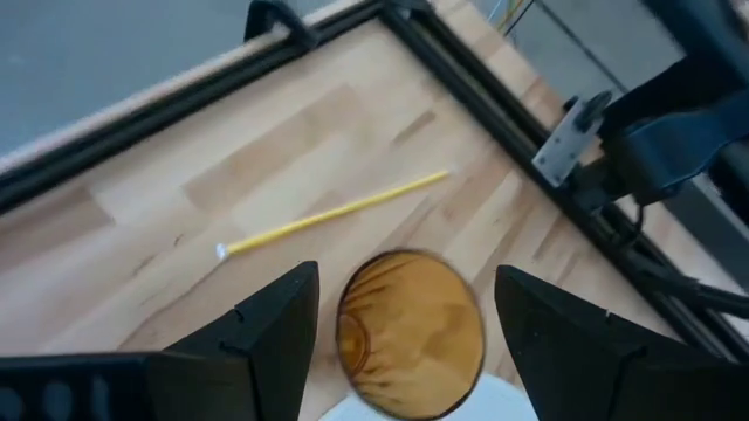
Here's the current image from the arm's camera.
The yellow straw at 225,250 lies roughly 26.0 centimeters from the fingertips.
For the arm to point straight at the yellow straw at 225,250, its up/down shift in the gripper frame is 8.6 centimeters down.
